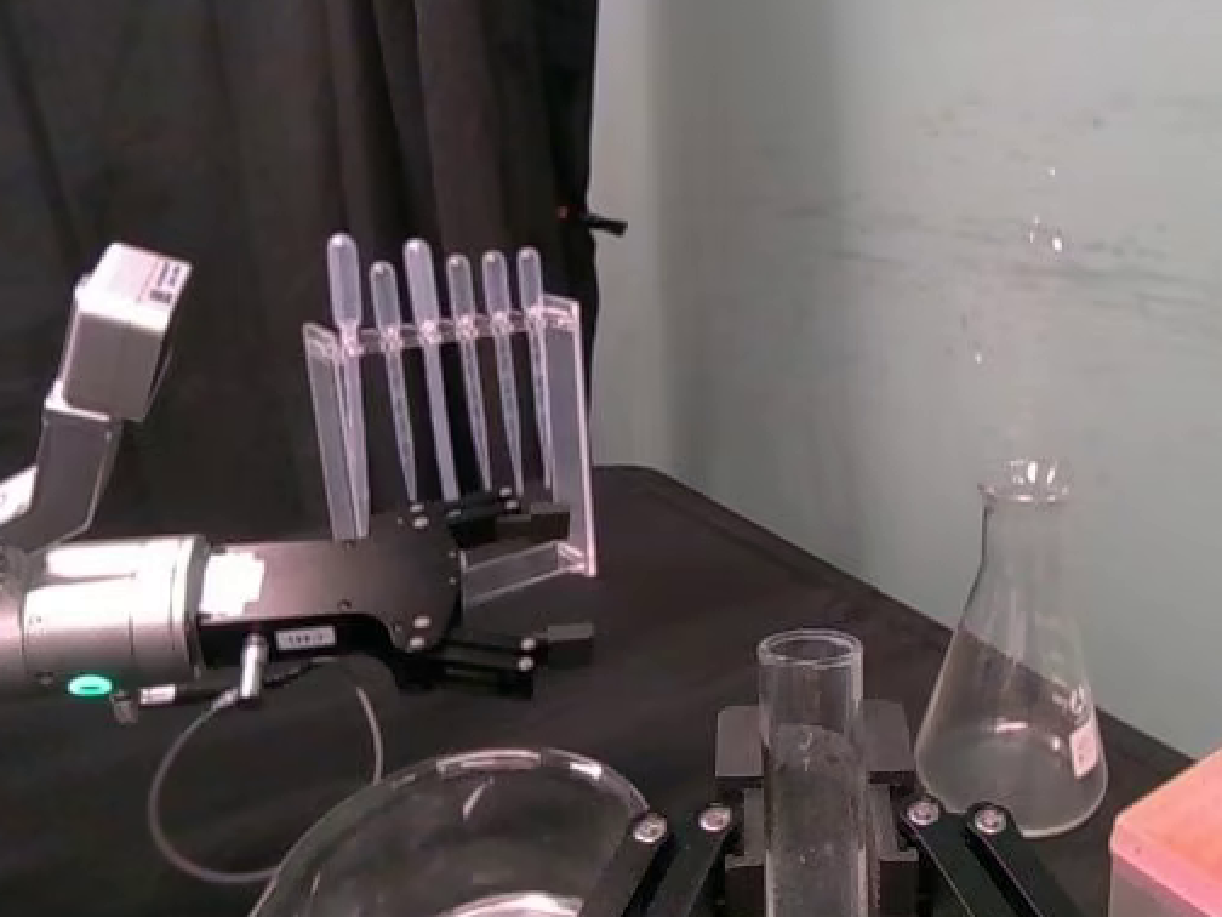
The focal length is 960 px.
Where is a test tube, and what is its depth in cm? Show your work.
Position in the image: (811, 668)
Edge pixels: (764, 780), (866, 777)
Span in pixels = sqrt((866 - 764)^2 + (780 - 777)^2) = 102 px
Physical span ≈ 1.6 cm
Distance = focal length * physical span / span in pixels = 960 * 1.6 / 102 = 15.1 cm
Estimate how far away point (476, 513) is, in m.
0.44
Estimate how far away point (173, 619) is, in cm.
35.4
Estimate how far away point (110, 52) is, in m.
1.03
